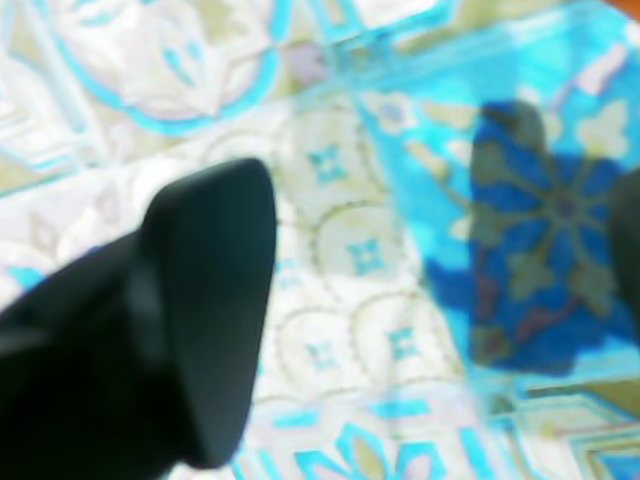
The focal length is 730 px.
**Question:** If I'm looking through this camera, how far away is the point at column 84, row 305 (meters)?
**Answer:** Its depth is about 0.084 meters.

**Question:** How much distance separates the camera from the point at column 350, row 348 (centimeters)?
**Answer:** 23.7 centimeters.

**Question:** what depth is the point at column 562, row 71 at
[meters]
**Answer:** The point at column 562, row 71 sits about 0.178 meters away.

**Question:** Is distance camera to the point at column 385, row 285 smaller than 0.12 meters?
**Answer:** No.

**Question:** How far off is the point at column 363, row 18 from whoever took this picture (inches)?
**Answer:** 7.9 inches or so.

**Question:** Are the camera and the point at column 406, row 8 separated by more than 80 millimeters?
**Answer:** Yes.

